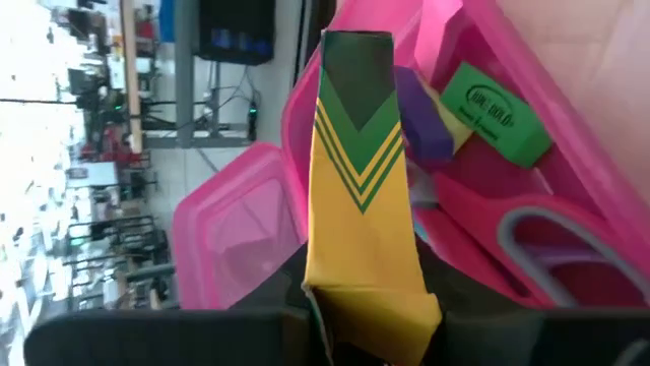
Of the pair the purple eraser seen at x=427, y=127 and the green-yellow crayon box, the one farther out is the purple eraser.
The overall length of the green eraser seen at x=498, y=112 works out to 4.8 centimeters.
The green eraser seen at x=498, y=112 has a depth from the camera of 13.1 centimeters.
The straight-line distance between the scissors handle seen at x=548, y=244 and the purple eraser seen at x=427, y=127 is 6.5 centimeters.
